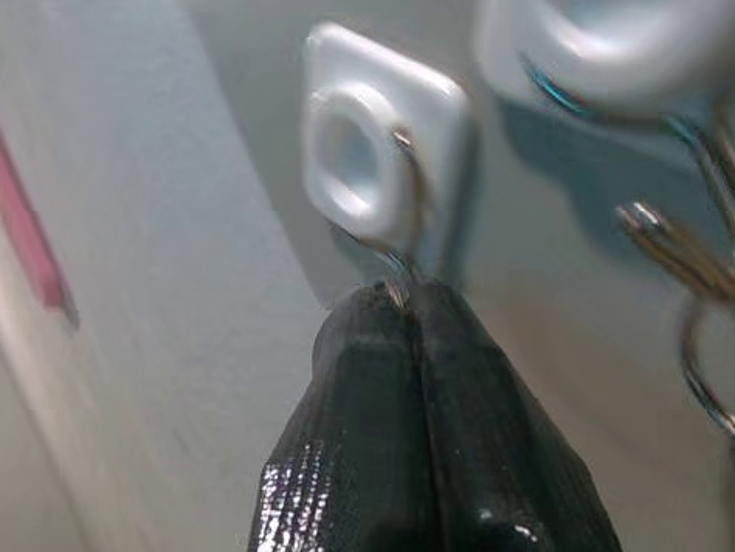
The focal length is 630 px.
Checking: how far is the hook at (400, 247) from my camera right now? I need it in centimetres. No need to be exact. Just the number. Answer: 12
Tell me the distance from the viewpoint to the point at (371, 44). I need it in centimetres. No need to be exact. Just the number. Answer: 11
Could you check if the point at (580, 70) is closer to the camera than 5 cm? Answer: Nope
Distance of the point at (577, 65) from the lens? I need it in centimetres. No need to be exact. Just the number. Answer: 8
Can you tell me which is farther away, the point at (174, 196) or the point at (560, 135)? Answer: point at (174, 196)
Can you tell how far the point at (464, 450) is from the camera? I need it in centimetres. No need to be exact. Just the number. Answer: 6
